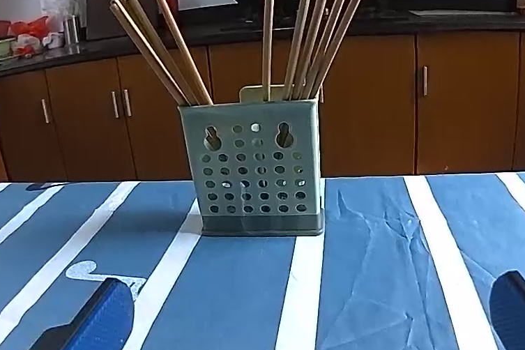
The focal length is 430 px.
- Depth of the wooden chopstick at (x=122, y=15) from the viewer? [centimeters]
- approximately 33.1 cm
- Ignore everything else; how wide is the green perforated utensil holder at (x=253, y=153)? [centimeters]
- approximately 12.8 cm
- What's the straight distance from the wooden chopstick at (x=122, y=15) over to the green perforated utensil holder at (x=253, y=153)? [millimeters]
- approximately 178 mm
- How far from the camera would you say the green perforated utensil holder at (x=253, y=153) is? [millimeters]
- approximately 411 mm
